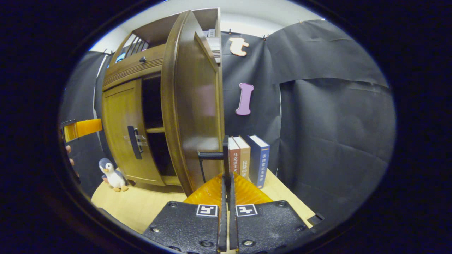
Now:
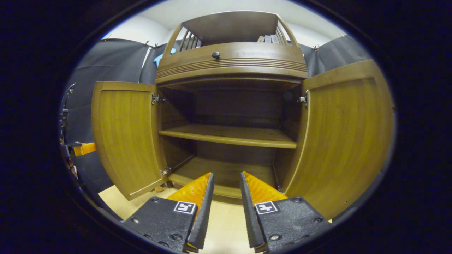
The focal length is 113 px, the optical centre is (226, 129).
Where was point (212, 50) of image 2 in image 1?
[143, 55]
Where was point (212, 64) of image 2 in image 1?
[140, 67]
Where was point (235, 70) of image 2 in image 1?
[154, 69]
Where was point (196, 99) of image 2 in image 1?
hidden
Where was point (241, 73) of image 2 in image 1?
[158, 71]
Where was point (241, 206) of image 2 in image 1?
hidden
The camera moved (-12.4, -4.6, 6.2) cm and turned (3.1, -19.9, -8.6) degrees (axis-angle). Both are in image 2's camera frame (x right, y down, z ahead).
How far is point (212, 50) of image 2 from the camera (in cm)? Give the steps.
In image 1: (143, 55)
Lens distortion: too large to triangulate
Depth by eye: about 29.4 cm
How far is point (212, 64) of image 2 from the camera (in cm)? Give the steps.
In image 1: (140, 67)
Lens distortion: too large to triangulate
Depth by eye: about 29.8 cm
